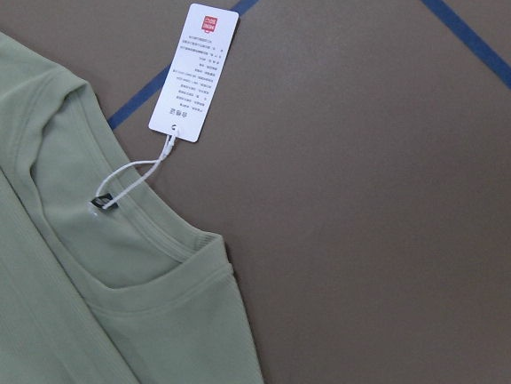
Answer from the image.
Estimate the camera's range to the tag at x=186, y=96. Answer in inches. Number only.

11.7

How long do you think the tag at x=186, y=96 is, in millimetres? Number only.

92

